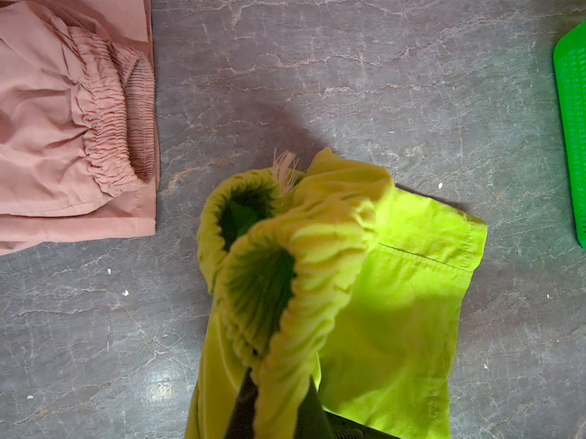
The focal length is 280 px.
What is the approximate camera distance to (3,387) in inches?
10.91

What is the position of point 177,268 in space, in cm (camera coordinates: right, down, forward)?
(-13.4, 5.3, 31.6)

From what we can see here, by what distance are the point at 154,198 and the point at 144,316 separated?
126 mm

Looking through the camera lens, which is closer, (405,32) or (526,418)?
(405,32)

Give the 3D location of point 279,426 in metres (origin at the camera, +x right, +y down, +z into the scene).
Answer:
(-0.004, 0.047, 0.069)

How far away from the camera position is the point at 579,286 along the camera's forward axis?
0.45 m

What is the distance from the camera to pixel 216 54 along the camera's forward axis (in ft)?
1.05

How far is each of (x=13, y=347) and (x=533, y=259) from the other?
66.8 centimetres

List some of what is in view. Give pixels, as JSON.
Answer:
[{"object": "waistband", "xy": [310, 304]}]

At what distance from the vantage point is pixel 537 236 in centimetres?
43.5

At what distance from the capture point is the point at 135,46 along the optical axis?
28.7cm

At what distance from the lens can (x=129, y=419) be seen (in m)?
0.31

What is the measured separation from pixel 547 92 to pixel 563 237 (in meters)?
0.20

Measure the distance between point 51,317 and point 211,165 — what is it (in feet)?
0.76

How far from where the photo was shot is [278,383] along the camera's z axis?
0.07 metres

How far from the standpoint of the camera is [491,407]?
42.1 centimetres

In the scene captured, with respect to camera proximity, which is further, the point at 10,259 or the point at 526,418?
the point at 526,418

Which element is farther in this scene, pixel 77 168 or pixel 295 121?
pixel 295 121
